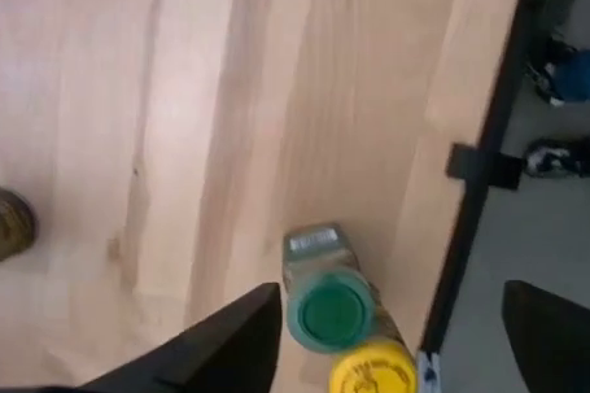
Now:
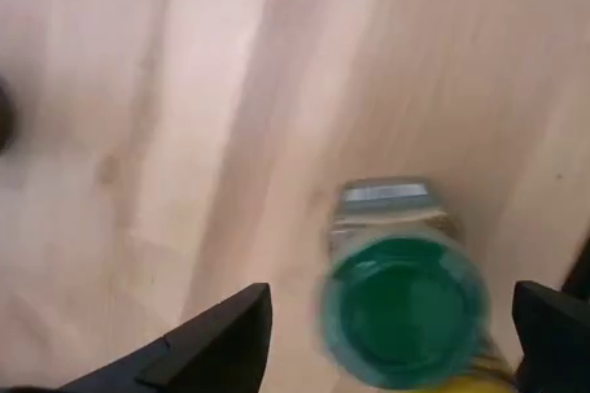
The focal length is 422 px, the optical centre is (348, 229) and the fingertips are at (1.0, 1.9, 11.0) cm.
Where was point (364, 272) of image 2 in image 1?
[309, 295]
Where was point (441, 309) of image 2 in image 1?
[351, 305]
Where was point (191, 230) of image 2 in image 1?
[181, 281]
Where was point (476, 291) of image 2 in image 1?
[370, 295]
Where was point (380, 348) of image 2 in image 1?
[324, 333]
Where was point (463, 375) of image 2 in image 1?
[367, 337]
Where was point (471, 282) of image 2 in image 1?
[365, 289]
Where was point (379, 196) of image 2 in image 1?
[311, 243]
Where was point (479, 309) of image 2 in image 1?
[372, 302]
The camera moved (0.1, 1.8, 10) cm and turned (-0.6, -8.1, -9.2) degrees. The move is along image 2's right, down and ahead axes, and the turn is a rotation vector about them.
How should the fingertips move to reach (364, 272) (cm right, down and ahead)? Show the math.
Same point in image 1: (309, 295)
Lens distortion: small, but the shift is too small to rely on once the turn is undone
Estimated depth ≈ 10.7 cm
Right of the camera = (x − centre x) × depth ÷ focal length = (364 − 348) × 10.7 ÷ 422 = 0.4 cm
Down from the camera = (y − centre y) × depth ÷ focal length = (272 − 229) × 10.7 ÷ 422 = 1.1 cm
Offset = (right, down, depth) − fingertips = (0.4, 1.1, 10.7) − (1.0, 1.9, 11.0) = (-0.6, -0.8, -0.3) cm
If I closed now, would that point be between the fingertips? yes
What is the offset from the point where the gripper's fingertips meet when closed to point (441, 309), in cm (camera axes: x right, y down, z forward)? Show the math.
Same point in image 1: (351, 305)
Lens distortion: small
With the camera's turn undone = (351, 305) rotated by (0.6, 8.1, 9.2) degrees = (399, 305)
Parallax in x = 399 − 441 = -42 px
Pixels from centre = 399 − 348 = 51 px
Depth = (focal length × move right − pixels from centre × move ahead) ÷ parallax = (422 × 0.1 − 51 × 10) ÷ (-42) = (42.2 − 510) ÷ (-42) = -467.8 ÷ (-42) = 11.1 cm
Right of the camera = (x − centre x) × depth ÷ focal length = (441 − 348) × 11.1 ÷ 422 = 2.4 cm
Down from the camera = (y − centre y) × depth ÷ focal length = (309 − 229) × 11.1 ÷ 422 = 2.1 cm
Offset = (right, down, depth) − fingertips = (2.4, 2.1, 11.1) − (1.0, 1.9, 11.0) = (1.4, 0.2, 0.1) cm
If I closed now, would that point be between the fingertips? yes
